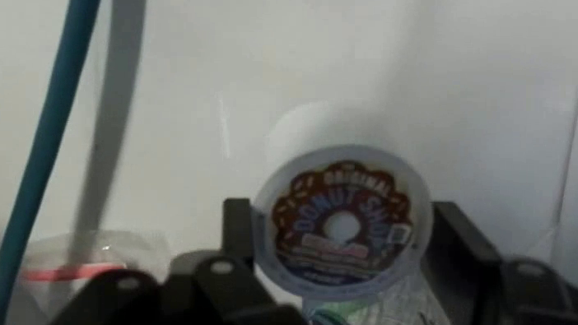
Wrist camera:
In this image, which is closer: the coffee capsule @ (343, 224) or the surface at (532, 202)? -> the coffee capsule @ (343, 224)
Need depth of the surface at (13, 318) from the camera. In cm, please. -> 28.2 centimetres
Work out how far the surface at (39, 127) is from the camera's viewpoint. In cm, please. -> 17.3 centimetres
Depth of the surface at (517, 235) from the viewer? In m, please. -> 0.286 metres
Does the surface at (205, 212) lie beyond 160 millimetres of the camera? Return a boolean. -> true
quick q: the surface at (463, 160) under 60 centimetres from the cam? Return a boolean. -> true
